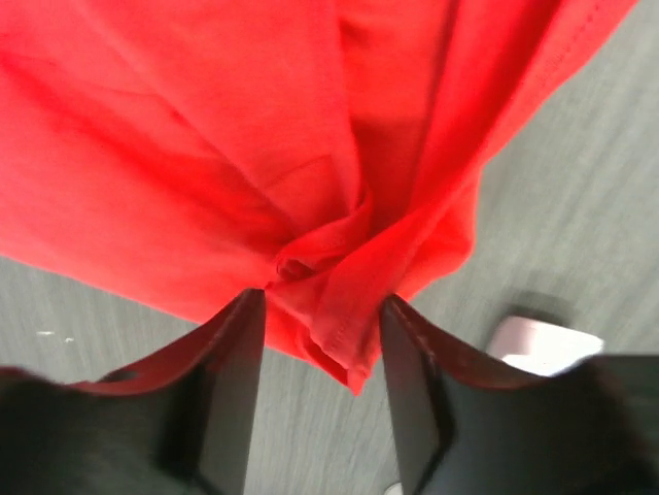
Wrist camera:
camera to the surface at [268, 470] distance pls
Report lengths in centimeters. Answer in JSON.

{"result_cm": 28.9}

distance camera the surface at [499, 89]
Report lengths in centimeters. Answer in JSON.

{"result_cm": 12.6}

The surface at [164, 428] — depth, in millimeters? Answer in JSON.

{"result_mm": 65}

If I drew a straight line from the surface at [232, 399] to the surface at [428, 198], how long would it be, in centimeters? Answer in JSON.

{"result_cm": 9.4}

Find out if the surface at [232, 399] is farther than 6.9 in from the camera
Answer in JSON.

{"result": false}

